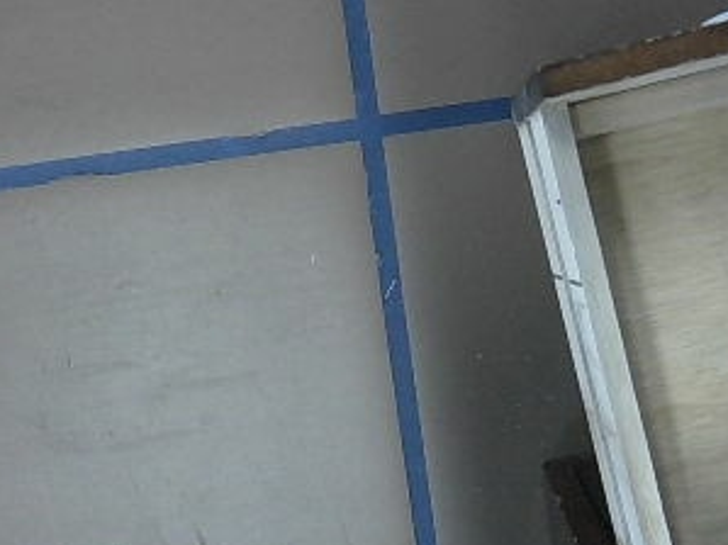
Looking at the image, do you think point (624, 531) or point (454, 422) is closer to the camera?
point (624, 531)

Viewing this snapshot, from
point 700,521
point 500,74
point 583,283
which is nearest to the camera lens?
point 583,283

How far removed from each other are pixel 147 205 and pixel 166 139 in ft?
0.101

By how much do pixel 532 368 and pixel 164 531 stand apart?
18.8 cm

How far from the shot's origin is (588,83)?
12.95 inches

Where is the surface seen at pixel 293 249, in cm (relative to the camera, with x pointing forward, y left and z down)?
(51.5, 3.2, -1.0)

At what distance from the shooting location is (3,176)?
0.511 meters

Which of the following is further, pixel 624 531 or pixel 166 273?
pixel 166 273

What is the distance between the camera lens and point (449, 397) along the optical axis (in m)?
0.524

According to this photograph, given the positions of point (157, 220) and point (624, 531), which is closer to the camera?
point (624, 531)

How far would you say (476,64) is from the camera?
1.647 feet

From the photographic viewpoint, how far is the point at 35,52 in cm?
50.3

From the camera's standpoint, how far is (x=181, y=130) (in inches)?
19.98

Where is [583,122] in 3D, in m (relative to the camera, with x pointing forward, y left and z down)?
(0.391, -0.075, -0.052)

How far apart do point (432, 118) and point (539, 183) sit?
0.134 metres

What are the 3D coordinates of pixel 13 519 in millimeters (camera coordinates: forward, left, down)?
(535, 164, 116)

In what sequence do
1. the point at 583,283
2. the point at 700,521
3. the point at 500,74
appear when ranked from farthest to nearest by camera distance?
the point at 500,74
the point at 700,521
the point at 583,283

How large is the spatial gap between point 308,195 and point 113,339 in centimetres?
11.1

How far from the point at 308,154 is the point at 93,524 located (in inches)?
7.90

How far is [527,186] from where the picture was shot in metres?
0.509

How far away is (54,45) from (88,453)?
18.6cm

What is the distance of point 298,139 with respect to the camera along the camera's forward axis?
1.665ft

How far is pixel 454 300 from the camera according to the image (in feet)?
1.697
